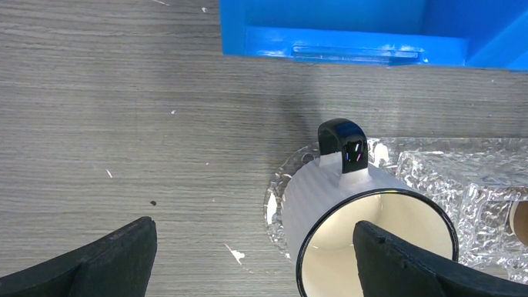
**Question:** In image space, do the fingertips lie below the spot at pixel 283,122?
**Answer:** Yes.

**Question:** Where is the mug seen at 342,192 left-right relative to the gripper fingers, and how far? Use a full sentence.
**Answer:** The side-to-side move that centers the gripper on the mug seen at 342,192 is 4.5 cm right.

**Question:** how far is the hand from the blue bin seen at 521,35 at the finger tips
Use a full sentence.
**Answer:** The gap between the jaw tips and the blue bin seen at 521,35 is about 16.4 cm.

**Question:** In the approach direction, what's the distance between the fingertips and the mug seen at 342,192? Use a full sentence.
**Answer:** To be level with the mug seen at 342,192, the gripper must still advance 2.6 cm.

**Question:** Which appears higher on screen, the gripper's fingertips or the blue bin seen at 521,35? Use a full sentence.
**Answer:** In the shot, the blue bin seen at 521,35 appears higher than the gripper's fingertips.

